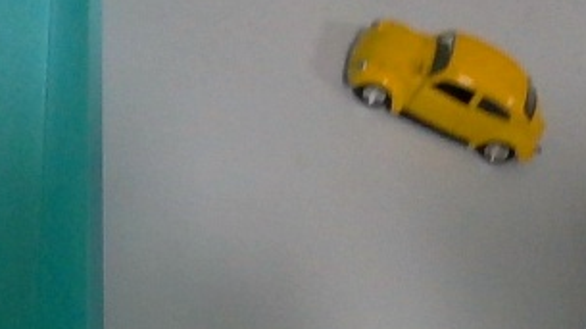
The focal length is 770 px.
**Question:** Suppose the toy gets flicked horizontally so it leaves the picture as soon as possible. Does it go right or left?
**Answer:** right

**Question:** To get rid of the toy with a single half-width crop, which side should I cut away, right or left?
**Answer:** right

